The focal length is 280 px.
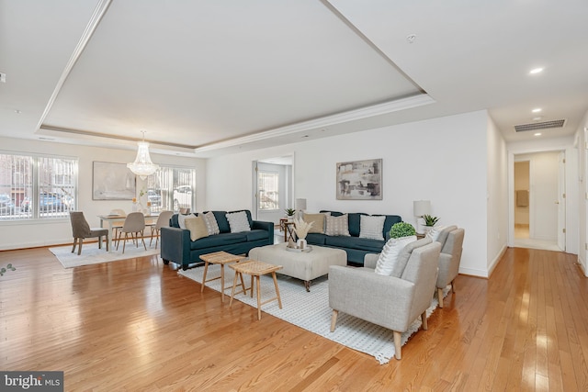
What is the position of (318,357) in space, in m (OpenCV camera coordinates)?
(0.18, 1.22, 2.12)

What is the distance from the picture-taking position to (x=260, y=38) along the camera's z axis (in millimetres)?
2531

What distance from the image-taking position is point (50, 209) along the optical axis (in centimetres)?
675

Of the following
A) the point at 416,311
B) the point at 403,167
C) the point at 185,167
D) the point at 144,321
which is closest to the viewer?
the point at 416,311

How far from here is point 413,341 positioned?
7.72ft

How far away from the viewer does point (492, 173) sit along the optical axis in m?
4.62

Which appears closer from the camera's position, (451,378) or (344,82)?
(451,378)

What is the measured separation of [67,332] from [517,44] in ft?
15.1

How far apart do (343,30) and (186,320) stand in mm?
3050

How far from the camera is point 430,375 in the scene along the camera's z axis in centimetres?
192

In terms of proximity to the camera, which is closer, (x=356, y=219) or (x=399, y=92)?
(x=399, y=92)

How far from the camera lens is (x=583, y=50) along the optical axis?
8.09 ft

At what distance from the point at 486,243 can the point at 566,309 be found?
1268 millimetres

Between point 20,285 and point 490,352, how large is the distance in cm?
542

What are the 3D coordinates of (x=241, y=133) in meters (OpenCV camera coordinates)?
(-1.22, -1.45, 6.51)

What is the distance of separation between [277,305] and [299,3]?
2847 mm

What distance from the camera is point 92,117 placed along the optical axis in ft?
16.8

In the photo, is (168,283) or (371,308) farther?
(168,283)

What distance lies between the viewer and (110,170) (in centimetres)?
752

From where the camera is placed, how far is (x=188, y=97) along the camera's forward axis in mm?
4125

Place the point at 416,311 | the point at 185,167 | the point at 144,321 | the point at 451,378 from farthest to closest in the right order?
the point at 185,167 → the point at 144,321 → the point at 416,311 → the point at 451,378

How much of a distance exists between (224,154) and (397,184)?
18.2 feet

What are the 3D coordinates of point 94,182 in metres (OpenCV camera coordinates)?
(-5.18, -0.36, 7.29)
